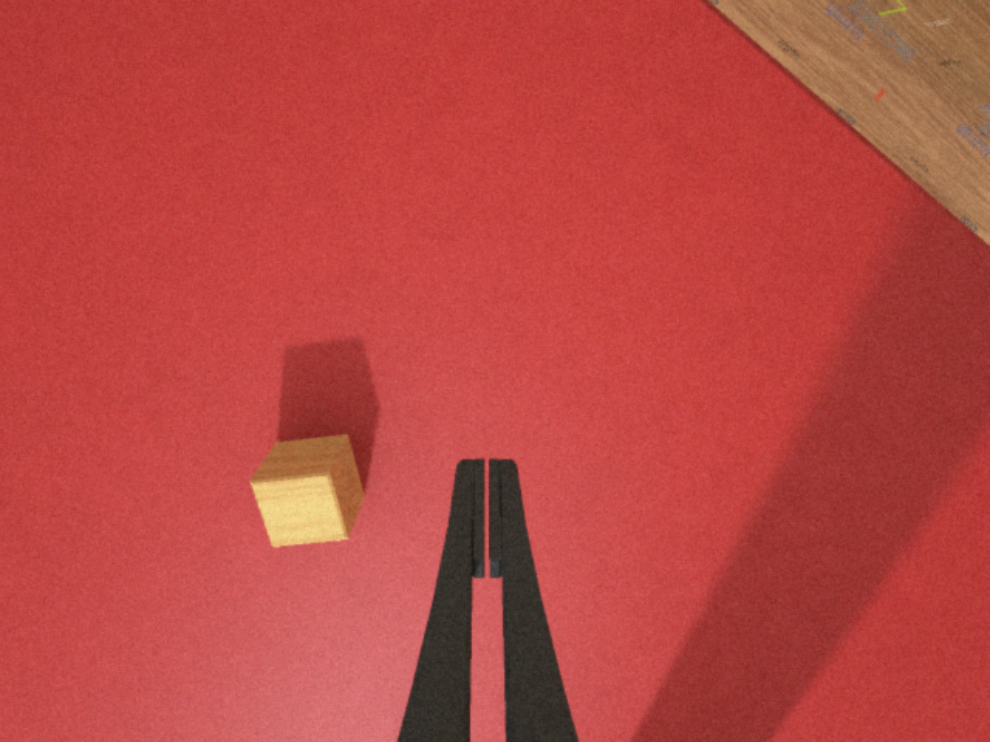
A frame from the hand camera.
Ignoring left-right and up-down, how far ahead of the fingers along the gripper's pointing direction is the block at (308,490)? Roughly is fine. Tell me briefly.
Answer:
Estimated 6 centimetres.
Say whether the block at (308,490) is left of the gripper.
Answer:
yes
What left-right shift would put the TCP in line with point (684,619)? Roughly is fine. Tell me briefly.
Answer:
8 centimetres right or so.
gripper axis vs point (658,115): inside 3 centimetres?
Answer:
no
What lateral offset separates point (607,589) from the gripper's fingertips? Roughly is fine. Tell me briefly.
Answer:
Just about 5 centimetres right.
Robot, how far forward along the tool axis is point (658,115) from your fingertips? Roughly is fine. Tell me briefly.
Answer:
Estimated 11 centimetres.
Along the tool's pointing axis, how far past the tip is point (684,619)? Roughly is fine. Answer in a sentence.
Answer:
I'd say 7 centimetres.
